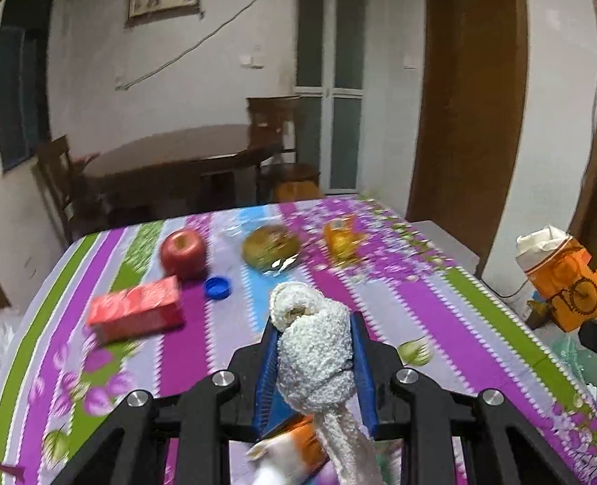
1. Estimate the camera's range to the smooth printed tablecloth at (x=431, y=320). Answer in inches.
The estimated depth of the smooth printed tablecloth at (x=431, y=320) from the camera is 13.1 in.
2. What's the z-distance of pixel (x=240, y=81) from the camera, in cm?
Measured from the camera, pixel (x=240, y=81) is 199.4 cm away.
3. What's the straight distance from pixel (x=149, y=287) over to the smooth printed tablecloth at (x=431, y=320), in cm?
The distance of pixel (x=149, y=287) from the smooth printed tablecloth at (x=431, y=320) is about 36.9 cm.
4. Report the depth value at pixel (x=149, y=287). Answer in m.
The camera is separated from pixel (x=149, y=287) by 0.337 m.
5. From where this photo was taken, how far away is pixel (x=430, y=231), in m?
The camera is separated from pixel (x=430, y=231) by 2.165 m.
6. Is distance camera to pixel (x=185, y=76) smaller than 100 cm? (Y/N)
N.
